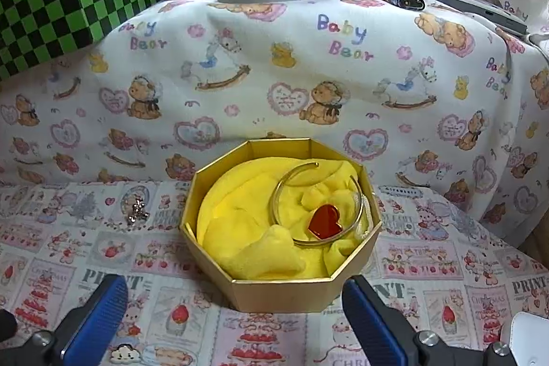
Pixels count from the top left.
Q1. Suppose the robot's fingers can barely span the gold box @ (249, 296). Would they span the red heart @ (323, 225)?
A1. yes

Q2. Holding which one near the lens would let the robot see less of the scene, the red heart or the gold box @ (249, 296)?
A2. the gold box

